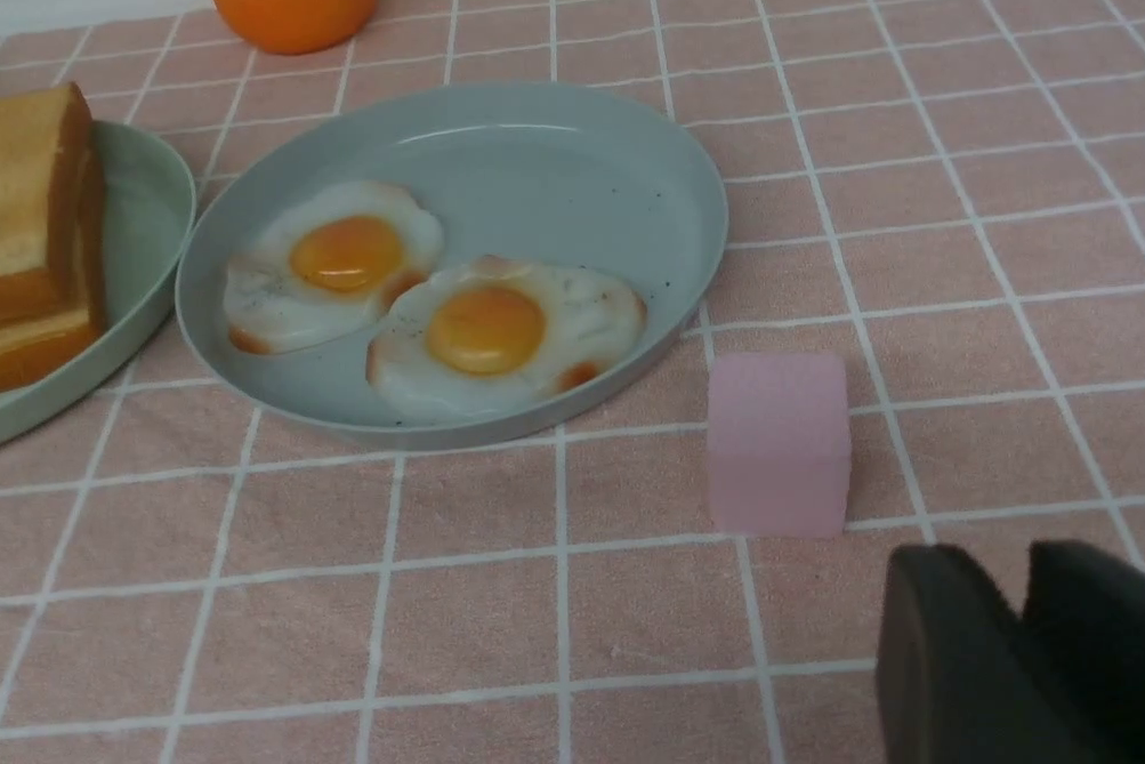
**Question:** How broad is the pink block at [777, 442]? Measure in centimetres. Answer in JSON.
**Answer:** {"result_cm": 3.5}

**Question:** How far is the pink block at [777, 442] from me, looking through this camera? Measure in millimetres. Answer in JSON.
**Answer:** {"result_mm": 257}

